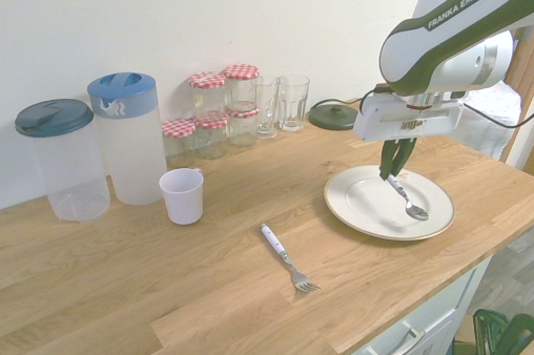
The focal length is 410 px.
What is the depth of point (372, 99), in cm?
68.5
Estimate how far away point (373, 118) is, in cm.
69.2
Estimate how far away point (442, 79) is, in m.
0.536
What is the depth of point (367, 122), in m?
0.694
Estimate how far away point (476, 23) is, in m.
0.436
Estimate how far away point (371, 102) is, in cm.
68.3
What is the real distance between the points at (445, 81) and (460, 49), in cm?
7.6
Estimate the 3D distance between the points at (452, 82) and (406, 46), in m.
0.084
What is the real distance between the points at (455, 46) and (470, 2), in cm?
4.6
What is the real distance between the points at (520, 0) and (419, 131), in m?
0.351
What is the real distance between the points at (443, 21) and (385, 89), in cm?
20.8
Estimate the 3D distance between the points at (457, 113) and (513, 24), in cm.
32.7
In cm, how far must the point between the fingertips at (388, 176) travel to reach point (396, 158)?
4.5
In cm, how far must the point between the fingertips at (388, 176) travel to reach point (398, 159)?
4.7
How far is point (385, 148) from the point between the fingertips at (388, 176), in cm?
6.9
